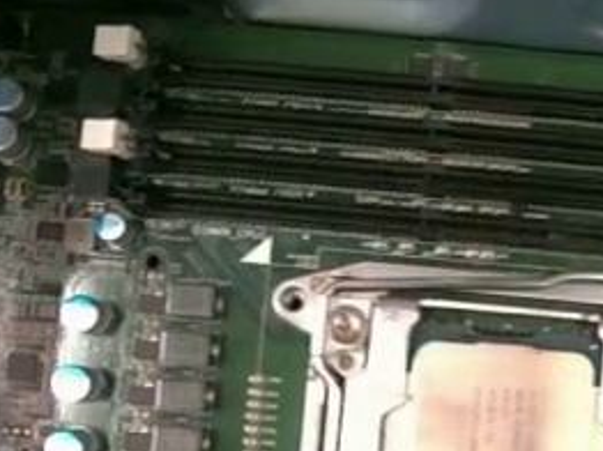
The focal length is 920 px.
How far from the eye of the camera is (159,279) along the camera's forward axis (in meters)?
0.209

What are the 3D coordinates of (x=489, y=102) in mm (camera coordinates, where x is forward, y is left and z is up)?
(206, -43, 28)

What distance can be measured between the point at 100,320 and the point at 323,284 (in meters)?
0.049

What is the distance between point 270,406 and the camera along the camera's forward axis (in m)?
0.202

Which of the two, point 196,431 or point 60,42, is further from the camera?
point 60,42

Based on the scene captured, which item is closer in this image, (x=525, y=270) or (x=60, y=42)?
(x=525, y=270)

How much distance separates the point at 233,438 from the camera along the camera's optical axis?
0.661ft

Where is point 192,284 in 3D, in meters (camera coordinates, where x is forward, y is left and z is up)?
(0.205, 0.024, -0.013)

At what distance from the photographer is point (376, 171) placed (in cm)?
20.7

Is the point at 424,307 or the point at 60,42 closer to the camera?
the point at 424,307

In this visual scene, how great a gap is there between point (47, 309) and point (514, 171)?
0.360 feet

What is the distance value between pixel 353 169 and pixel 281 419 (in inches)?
2.29

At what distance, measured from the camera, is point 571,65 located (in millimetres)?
210

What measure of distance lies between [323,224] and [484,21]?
58 millimetres

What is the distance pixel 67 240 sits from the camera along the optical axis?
0.211 metres

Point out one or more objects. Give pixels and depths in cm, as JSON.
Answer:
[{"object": "cpu", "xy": [498, 442], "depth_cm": 18.8}]

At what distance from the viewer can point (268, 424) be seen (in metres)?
0.201

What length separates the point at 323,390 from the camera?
19.8cm
